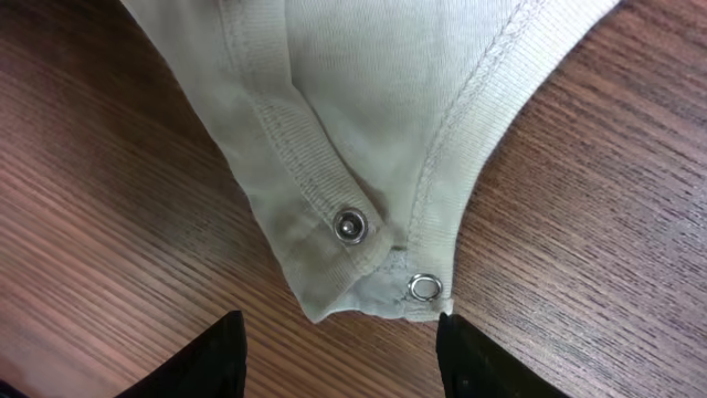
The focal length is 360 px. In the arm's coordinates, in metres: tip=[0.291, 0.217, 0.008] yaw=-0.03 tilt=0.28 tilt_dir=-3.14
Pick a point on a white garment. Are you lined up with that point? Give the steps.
White garment: at (357, 95)
Going straight down, the gripper lands at: (359, 303)
Error right in the image ~ -0.003 m
Error up in the image ~ 0.058 m
Image right, in the arm's axes = (cos(yaw), sin(yaw)) = (cos(-0.03), sin(-0.03)) = (1.000, -0.030)
Image up, in the arm's axes = (-sin(yaw), cos(yaw)) = (0.030, 1.000)
Move = error right * image right + error up * image up = -0.003 * (1.000, -0.030) + 0.058 * (0.030, 1.000) = (-0.001, 0.058) m
Target = tip + move = (0.291, 0.217) + (-0.001, 0.058) = (0.290, 0.275) m
Distance to move = sqrt((-0.001)**2 + 0.058**2) = 0.058 m
Lined up (within 0.02 m)? 0.058 >= 0.02, so no
